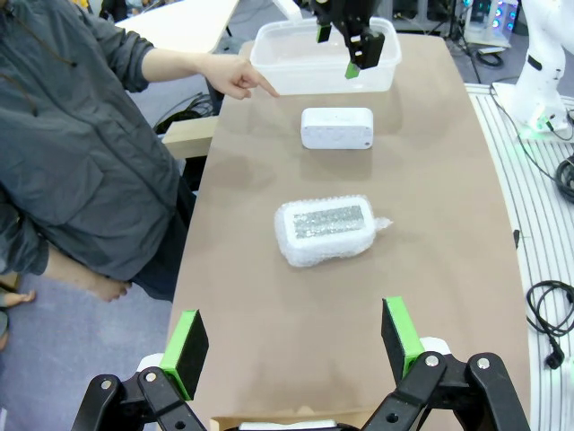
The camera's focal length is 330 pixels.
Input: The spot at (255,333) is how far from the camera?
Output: 486 mm
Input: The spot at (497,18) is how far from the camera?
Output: 1925 mm
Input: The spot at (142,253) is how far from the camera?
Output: 637 mm
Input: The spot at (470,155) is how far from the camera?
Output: 580 mm
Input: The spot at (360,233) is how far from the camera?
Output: 480 mm
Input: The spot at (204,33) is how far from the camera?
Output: 966 mm
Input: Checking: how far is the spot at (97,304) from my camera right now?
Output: 1619 mm
